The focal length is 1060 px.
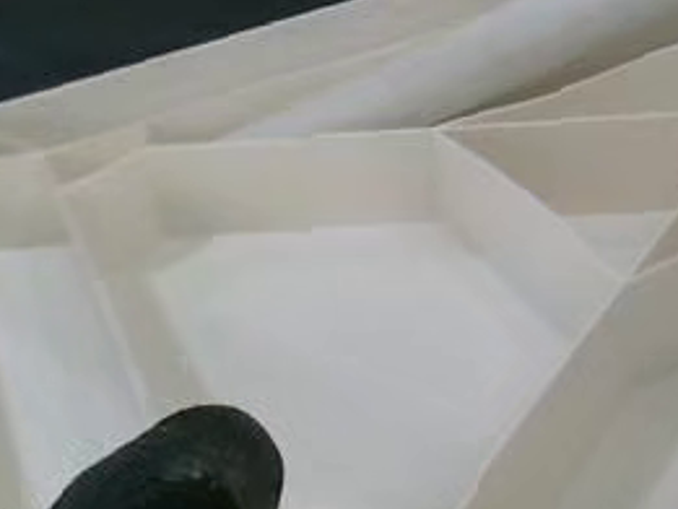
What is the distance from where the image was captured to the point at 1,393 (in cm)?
29.1

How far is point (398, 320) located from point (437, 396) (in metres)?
0.036

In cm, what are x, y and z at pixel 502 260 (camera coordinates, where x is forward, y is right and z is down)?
(29.0, 4.5, 0.2)

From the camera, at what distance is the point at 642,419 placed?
0.770ft

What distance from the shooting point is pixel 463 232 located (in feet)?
1.006

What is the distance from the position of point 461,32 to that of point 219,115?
0.091 metres

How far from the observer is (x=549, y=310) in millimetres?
271

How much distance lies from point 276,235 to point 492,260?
0.235ft

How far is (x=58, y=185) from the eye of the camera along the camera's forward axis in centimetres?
34.8

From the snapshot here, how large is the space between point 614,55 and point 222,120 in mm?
141

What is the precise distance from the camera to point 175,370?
27.5 centimetres

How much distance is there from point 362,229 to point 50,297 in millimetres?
94

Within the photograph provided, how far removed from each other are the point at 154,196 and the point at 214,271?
0.041m

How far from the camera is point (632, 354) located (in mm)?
242

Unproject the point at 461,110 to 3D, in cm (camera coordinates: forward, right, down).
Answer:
(36.6, 4.3, -5.0)

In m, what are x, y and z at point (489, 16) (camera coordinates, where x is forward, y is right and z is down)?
(0.381, 0.055, -0.085)

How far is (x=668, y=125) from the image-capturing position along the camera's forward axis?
30.3 cm

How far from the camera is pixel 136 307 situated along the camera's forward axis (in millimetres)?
304
